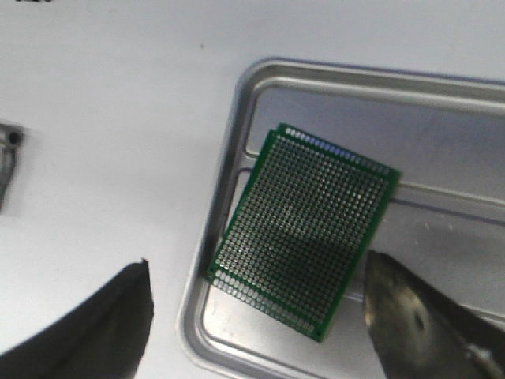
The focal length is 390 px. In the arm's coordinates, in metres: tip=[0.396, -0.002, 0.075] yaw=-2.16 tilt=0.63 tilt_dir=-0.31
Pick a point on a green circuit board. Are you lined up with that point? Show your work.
Green circuit board: pixel (304, 225)
Where the gripper would land if lowered vertically: (287, 283)
Offset right in the image ≈ 0.009 m
Offset up in the image ≈ 0.026 m
Image right, in the arm's axes = (cos(yaw), sin(yaw)) = (cos(-2.16), sin(-2.16)) = (-0.556, -0.831)
Image up, in the arm's axes = (-sin(yaw), cos(yaw)) = (0.831, -0.556)
Move = offset right × image right + offset up × image up = 0.009 × (-0.556, -0.831) + 0.026 × (0.831, -0.556) = (0.017, -0.022) m
Target = tip + move = (0.396, -0.002) + (0.017, -0.022) = (0.413, -0.024) m
Distance to move = √(0.017² + (-0.022)²) = 0.028 m
Lined up (within 0.02 m)? 0.028 ≥ 0.02, so no
